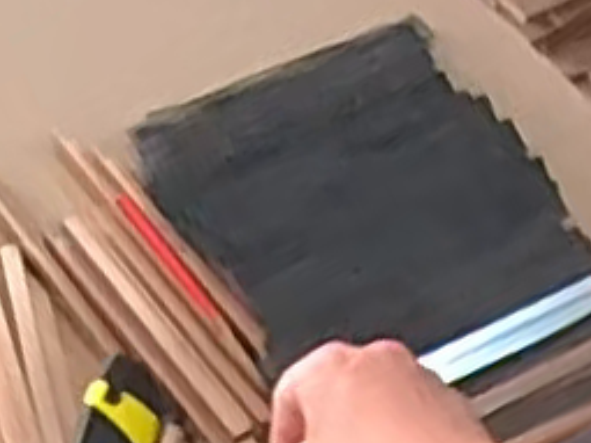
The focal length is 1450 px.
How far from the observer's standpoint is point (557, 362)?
757mm

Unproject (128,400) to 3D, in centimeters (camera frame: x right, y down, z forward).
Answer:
(-7.8, 8.4, 67.4)

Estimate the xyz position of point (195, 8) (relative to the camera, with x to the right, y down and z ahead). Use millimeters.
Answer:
(-60, -128, 868)

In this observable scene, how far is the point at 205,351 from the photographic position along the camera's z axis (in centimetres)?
71.6

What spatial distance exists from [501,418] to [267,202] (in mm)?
164

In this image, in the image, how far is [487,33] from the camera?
88.4 cm

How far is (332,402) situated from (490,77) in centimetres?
30.4

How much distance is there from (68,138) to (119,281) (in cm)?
11.5

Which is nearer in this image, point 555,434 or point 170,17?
point 555,434

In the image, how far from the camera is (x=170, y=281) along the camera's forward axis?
745 mm

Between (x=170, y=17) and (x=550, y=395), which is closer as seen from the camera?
(x=550, y=395)

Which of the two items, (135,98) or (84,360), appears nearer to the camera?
(84,360)

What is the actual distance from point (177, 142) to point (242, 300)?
0.099 m

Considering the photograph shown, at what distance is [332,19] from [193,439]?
0.306 meters

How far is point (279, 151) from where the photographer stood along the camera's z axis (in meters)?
0.778

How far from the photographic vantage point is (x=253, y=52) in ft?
2.821

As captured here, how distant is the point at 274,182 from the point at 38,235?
12.9 centimetres

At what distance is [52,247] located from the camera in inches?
29.77

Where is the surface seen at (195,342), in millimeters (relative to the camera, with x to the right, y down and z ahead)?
(-50, 60, 719)

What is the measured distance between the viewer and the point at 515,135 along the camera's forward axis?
0.825m

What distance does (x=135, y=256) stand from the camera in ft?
2.474
